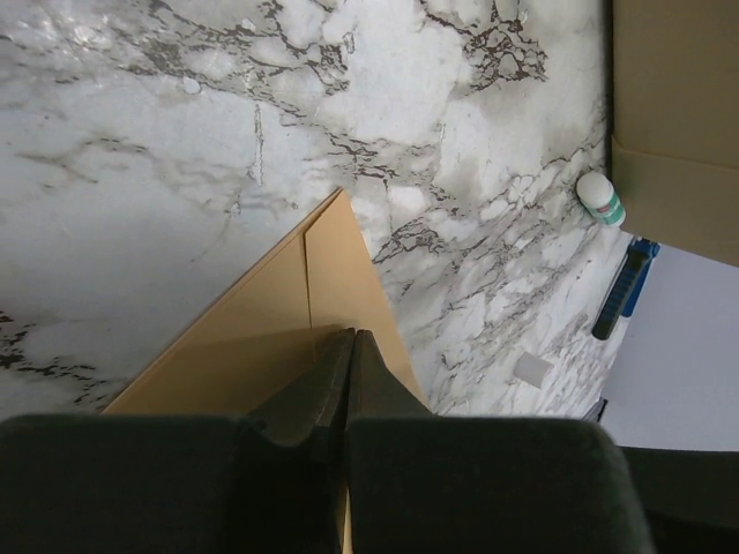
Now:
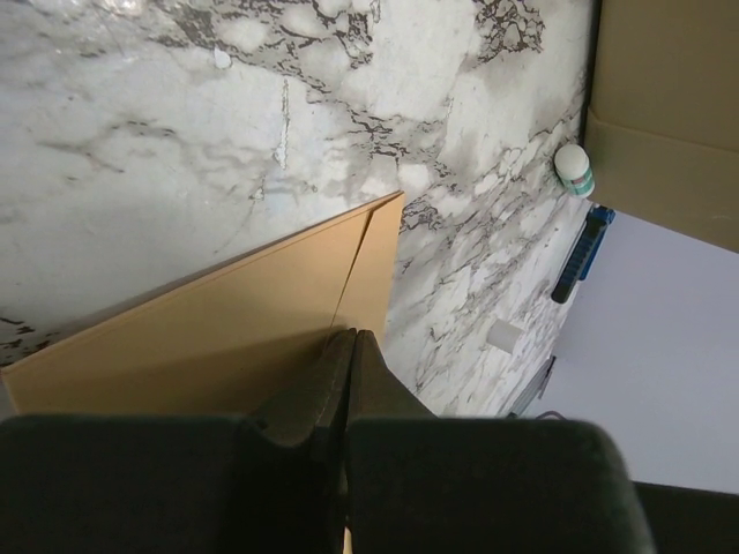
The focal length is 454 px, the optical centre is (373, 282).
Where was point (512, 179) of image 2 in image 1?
[526, 206]
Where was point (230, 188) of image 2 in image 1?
[204, 202]
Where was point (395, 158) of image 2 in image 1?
[383, 180]
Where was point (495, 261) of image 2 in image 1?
[515, 290]
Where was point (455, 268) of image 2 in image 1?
[465, 294]
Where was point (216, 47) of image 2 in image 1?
[185, 75]
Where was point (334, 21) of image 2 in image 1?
[305, 52]
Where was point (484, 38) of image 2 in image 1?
[475, 67]
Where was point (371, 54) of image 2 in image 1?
[347, 82]
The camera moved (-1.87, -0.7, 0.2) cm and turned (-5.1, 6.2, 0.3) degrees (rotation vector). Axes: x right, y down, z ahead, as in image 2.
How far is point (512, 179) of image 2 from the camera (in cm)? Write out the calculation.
Match in image 1: (526, 206)
Lens distortion: small
Without the rotation = (526, 206) rotated by (5.1, -6.2, -0.3) degrees = (475, 166)
Parallax in x = 475 - 512 = -37 px
Pixels from centre = 475 - 373 = 102 px
Depth = (focal length * move right - pixels from centre * move ahead) / parallax = (454 * (-1.87) - 102 * 0.2) / (-37) = (-848.98 - 20.4) / (-37) = -869.38 / (-37) = 23.5 cm
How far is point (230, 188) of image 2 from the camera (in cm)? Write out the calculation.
Match in image 1: (204, 202)
Lens distortion: small
Without the rotation = (204, 202) rotated by (5.1, -6.2, -0.3) degrees = (141, 156)
Parallax in x = 141 - 230 = -89 px
Pixels from centre = 141 - 373 = -232 px
Depth = (focal length * move right - pixels from centre * move ahead) / parallax = (454 * (-1.87) - (-232) * 0.2) / (-89) = (-848.98 - (-46.4)) / (-89) = -802.58 / (-89) = 9.0 cm
